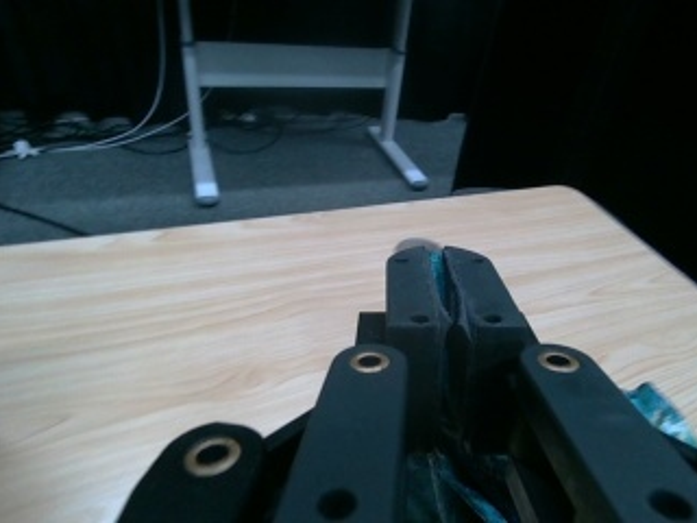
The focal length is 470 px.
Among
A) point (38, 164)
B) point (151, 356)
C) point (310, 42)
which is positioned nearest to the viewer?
point (151, 356)

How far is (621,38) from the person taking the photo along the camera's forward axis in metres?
1.124

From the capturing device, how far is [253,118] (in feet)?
6.547

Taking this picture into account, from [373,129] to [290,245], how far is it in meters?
1.671

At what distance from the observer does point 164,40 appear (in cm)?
163.8

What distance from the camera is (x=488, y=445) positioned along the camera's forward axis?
0.077 metres

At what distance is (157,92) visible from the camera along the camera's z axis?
1753 millimetres

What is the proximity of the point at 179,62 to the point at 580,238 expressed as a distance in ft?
5.343

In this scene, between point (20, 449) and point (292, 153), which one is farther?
point (292, 153)

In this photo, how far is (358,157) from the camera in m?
1.843

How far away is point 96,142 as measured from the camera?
171.8cm

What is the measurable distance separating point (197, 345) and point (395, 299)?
0.276 m

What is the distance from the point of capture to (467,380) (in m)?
0.076

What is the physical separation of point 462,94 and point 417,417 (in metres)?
2.260

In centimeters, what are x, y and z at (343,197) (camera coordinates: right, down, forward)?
(-1.5, -21.8, 161.0)

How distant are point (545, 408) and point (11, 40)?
6.527 ft

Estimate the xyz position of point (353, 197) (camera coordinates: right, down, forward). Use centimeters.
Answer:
(2.2, -21.9, 161.7)

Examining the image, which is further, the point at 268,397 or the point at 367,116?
the point at 367,116

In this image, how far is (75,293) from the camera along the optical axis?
35.7cm

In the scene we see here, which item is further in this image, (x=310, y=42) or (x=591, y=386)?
(x=310, y=42)

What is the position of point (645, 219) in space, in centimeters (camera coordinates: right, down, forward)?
(80.9, -11.6, 121.7)

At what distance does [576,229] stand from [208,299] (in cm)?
37.6

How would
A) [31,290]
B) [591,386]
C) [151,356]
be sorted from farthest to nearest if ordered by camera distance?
[31,290] → [151,356] → [591,386]
